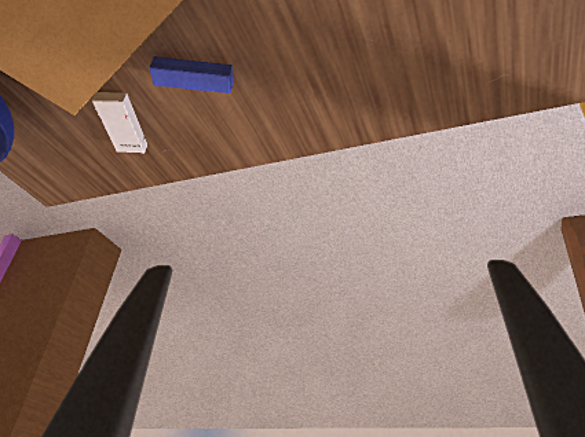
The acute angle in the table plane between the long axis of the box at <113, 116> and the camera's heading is 6°.
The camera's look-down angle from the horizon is 35°.
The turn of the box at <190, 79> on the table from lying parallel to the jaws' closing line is 7°.
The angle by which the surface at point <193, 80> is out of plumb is 88°.
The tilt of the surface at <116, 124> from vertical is 90°.
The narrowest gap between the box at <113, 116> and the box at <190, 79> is 3.9 cm.
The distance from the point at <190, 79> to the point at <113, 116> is 9.1 cm.
